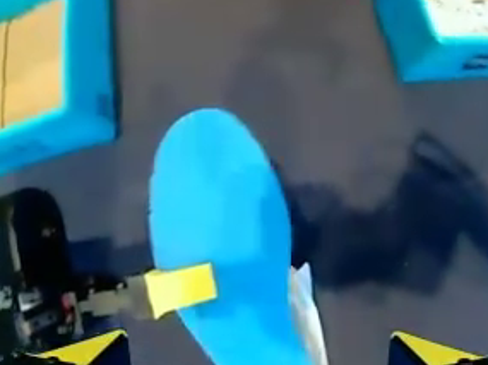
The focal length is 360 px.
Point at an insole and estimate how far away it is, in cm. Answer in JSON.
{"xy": [216, 232], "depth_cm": 22.2}
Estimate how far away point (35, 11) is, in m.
0.48
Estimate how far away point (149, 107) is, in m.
0.48
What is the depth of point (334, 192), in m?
0.47
